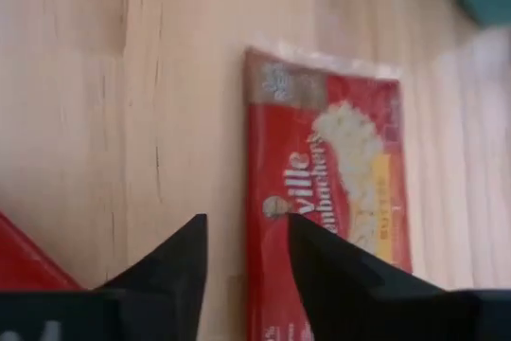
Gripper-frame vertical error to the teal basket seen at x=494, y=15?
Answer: The gripper should go 8.6 cm up.
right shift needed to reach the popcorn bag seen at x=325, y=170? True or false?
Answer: True.
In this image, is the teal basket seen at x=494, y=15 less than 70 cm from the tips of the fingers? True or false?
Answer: True.
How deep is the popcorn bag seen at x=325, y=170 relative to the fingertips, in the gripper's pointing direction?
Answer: 5.8 cm in the pointing direction.
